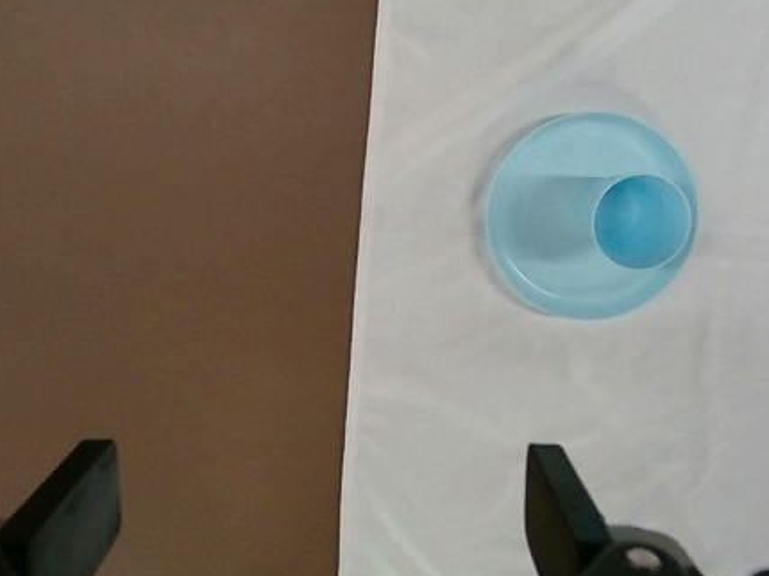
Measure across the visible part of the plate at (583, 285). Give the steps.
Actual size ~ 18.4 cm
Edges: (591, 113), (591, 319)
Size in pixels = 319 - 113 = 206 px
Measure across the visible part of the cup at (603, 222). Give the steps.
Actual size ~ 13.3 cm
Edges: (528, 222), (691, 222)
Size in pixels = 691 - 528 = 163 px
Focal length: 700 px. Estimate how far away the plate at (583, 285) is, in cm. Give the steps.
Distance from the camera = focal length * actual size / size in pixels = 700 * 18.4 / 206 = 62.5 cm
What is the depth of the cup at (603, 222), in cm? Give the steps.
Distance from the camera = focal length * actual size / size in pixels = 700 * 13.3 / 163 = 57.1 cm
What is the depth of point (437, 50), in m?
0.606
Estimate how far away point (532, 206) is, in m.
0.617
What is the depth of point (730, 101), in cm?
60.0
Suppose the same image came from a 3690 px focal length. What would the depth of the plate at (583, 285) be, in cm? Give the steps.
Distance from the camera = focal length * actual size / size in pixels = 3690 * 18.4 / 206 = 329.6 cm
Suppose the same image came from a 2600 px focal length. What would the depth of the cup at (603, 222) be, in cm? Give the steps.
Distance from the camera = focal length * actual size / size in pixels = 2600 * 13.3 / 163 = 212.1 cm
